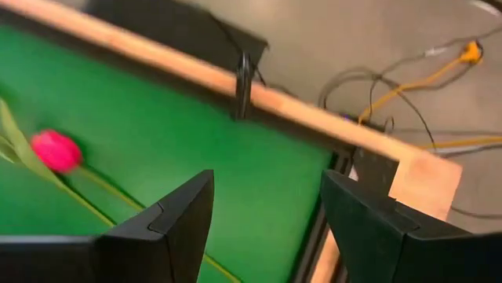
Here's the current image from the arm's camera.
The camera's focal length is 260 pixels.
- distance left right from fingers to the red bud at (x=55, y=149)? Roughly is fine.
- Left 22cm
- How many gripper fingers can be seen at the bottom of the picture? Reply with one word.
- Two
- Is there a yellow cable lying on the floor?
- Yes, a yellow cable is on the floor near the right side.
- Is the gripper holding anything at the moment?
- No, there is nothing between its fingers.
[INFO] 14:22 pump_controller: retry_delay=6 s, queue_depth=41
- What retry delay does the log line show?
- 6 s
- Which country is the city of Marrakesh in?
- Morocco
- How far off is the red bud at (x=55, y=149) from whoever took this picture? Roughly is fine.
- 27cm
